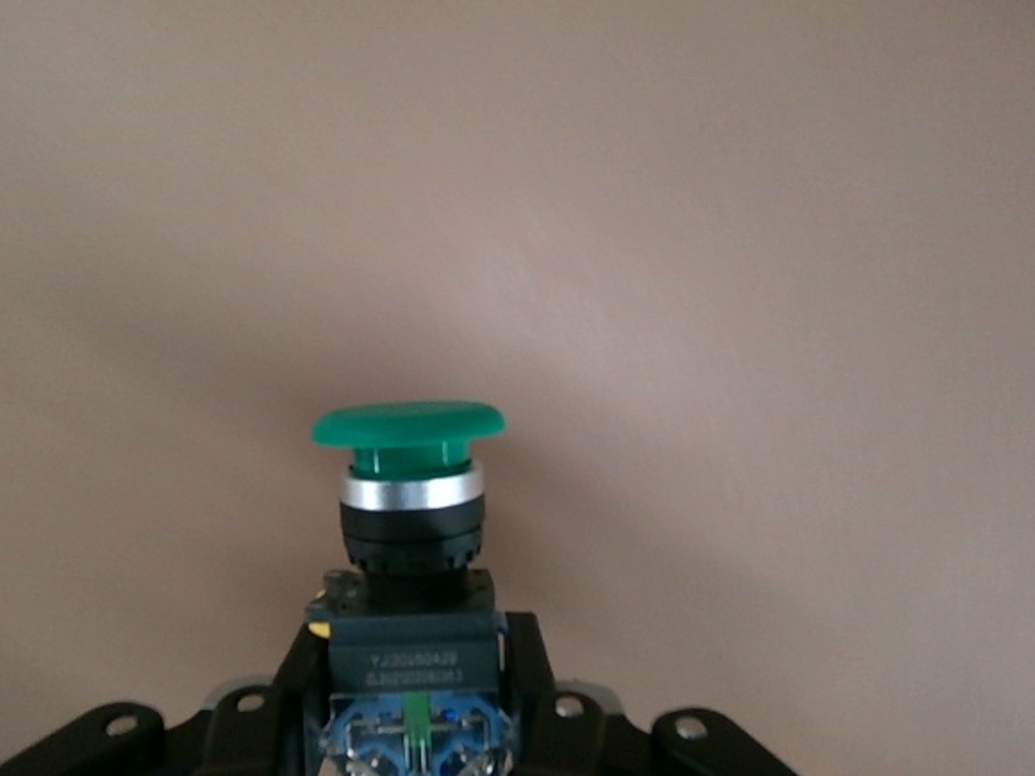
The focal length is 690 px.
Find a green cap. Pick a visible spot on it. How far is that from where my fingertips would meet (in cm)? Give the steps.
Where the fingertips would meet: pixel (428, 651), depth ≈ 16.4 cm
Green cap: pixel (411, 441), depth ≈ 13.1 cm
Forward = object depth - fingertip depth = 13.1 - 16.4 = -3.3 cm
Right of the fingertips ≈ -0.1 cm
Down from the fingertips ≈ -5.2 cm
Straight-line distance = √(forward² + right² + down²) = √((-3.3)² + (-0.1)² + (-5.2)²) = 6.2 cm
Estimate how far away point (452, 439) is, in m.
0.135
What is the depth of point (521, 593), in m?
0.265
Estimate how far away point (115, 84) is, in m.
0.257
